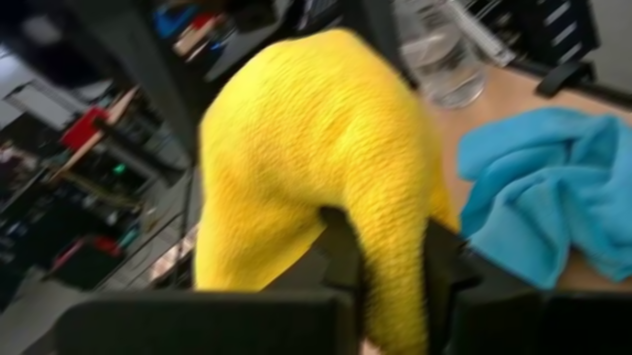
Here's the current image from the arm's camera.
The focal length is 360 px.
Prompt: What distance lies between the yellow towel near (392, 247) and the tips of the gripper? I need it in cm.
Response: 3.4 centimetres

